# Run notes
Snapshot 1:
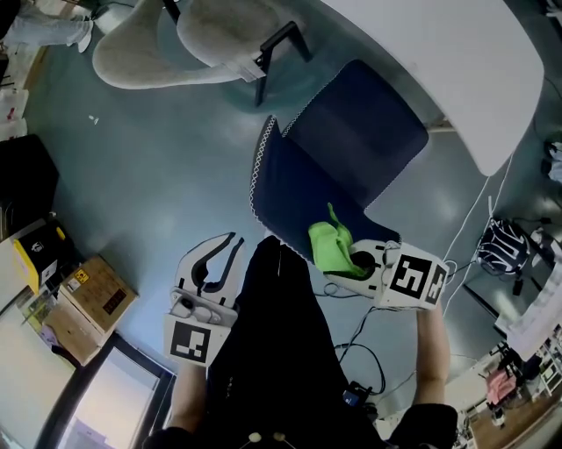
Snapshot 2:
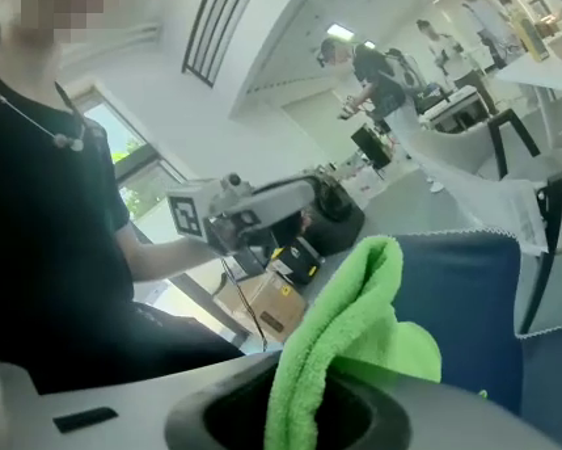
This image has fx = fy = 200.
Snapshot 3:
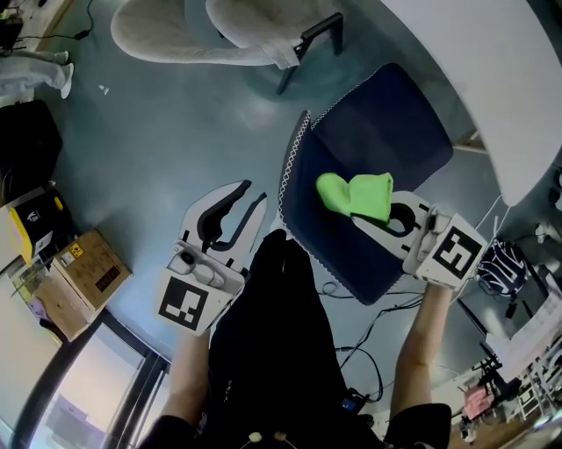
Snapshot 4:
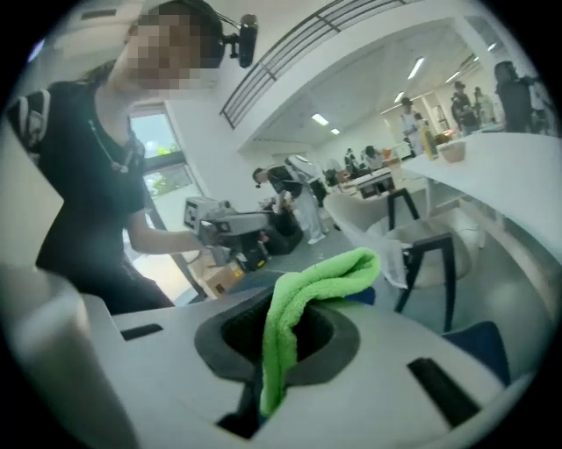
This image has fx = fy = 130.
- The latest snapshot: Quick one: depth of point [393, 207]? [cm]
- 60 cm
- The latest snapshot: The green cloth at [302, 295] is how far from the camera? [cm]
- 8 cm
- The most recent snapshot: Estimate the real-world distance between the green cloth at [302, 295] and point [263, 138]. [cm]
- 388 cm
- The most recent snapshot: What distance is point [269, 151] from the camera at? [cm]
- 343 cm
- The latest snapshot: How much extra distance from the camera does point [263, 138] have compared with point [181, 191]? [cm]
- 110 cm
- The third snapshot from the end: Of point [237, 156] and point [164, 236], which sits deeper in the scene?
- Point [237, 156]
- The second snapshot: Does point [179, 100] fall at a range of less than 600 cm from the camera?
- Yes
